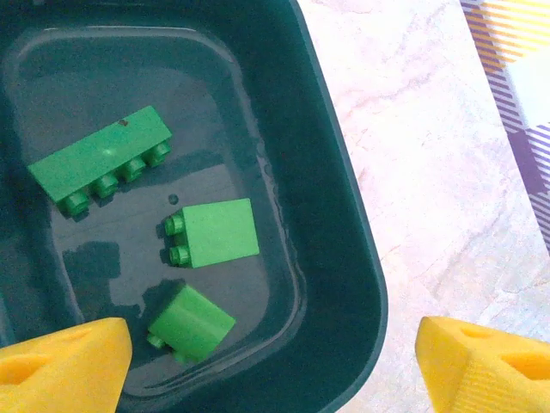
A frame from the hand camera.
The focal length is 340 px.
Compared with the jaws, the dark teal tub at pixel (x=344, y=258) is off to the right.
To be level with the dark teal tub at pixel (x=344, y=258), the gripper must still advance 0.097 metres.
